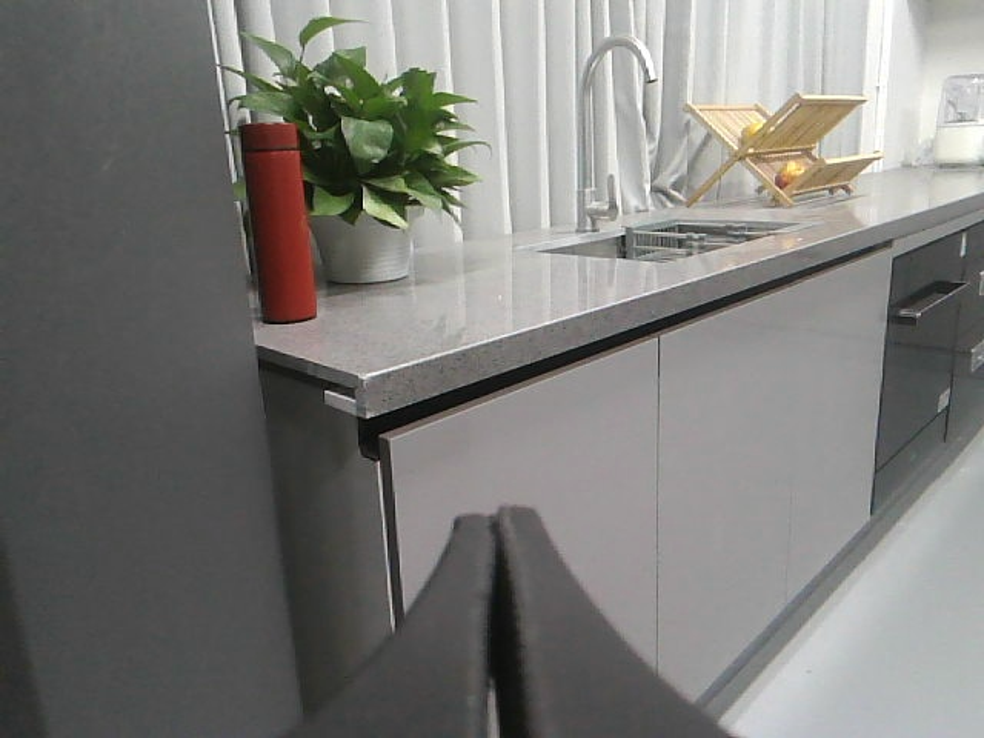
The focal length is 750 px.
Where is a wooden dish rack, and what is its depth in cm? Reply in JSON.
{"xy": [775, 145], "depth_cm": 207.4}
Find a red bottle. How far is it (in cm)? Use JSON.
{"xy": [280, 223], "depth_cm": 83.9}
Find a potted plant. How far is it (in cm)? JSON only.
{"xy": [362, 171], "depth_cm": 98.8}
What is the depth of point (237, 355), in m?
0.62
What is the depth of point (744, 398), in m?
1.18
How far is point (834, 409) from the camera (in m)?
1.50
